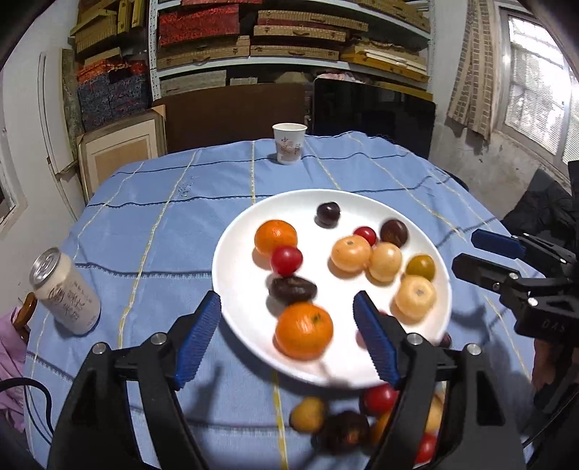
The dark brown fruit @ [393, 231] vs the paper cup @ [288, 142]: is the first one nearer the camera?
Yes.

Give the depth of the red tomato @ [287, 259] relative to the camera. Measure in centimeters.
20.1

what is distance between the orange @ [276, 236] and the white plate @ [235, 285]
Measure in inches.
2.5

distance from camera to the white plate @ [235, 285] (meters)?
0.208

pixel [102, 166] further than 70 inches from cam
No.

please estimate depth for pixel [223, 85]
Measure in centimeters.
103.2

